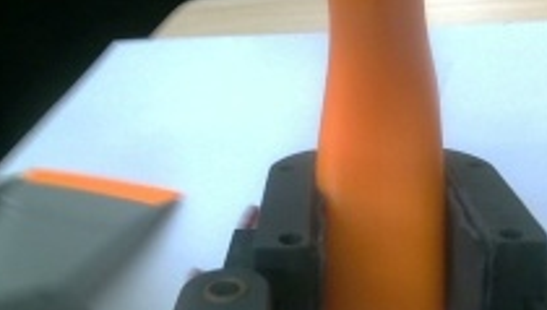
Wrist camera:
closer to camera (the handle at pixel (x=378, y=149) vs the spot at pixel (x=168, y=76)): handle at pixel (x=378, y=149)
the spot at pixel (x=339, y=139) distance to camera (m): 0.09
range the handle at pixel (x=378, y=149) to the spot at pixel (x=24, y=66) (m): 1.22
range to the spot at pixel (x=371, y=155) (m): 0.09
sensor-to-spot at pixel (x=24, y=66) distance (m): 1.18
depth at the spot at pixel (x=217, y=243) (m): 0.32
